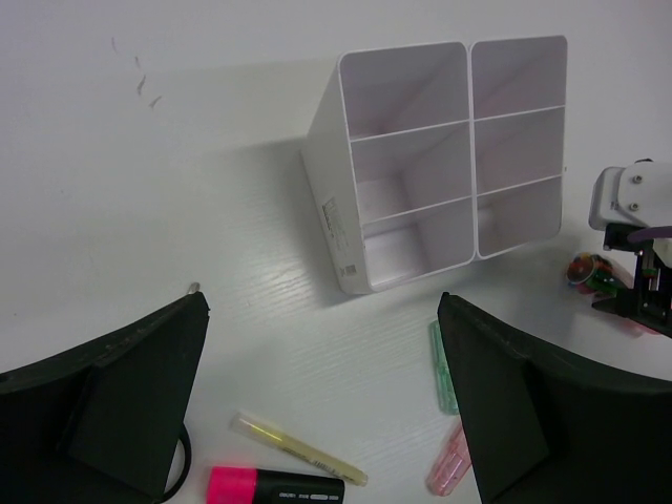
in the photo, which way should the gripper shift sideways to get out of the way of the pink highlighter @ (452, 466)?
Left
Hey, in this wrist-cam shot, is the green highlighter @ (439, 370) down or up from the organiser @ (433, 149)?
Down
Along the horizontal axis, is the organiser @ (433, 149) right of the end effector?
Yes
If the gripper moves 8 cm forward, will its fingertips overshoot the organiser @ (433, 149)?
No
